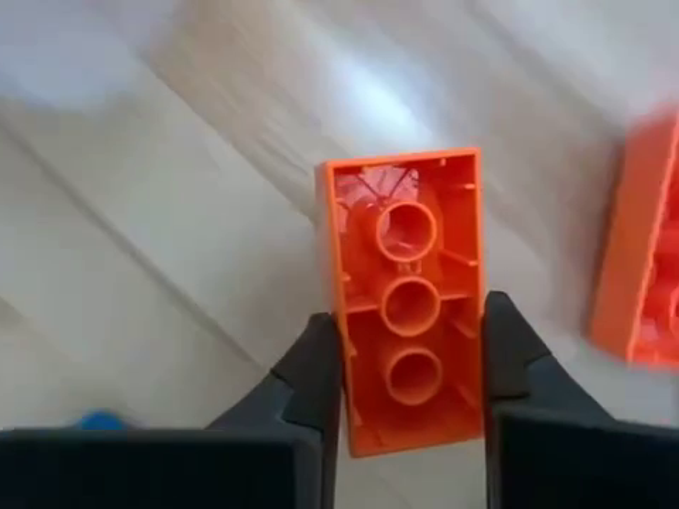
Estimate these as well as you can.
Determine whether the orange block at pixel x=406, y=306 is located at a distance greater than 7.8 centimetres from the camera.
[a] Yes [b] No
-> [a] Yes
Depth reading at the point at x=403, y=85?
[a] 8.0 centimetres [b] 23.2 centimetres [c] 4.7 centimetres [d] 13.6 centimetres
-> [d] 13.6 centimetres
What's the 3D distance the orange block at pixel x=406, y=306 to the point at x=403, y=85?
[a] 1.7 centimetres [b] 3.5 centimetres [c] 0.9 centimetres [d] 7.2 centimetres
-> [d] 7.2 centimetres
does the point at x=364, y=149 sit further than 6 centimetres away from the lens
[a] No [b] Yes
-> [b] Yes
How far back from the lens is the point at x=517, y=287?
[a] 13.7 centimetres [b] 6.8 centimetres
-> [a] 13.7 centimetres
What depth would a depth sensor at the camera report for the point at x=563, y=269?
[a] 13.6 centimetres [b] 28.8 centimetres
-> [a] 13.6 centimetres
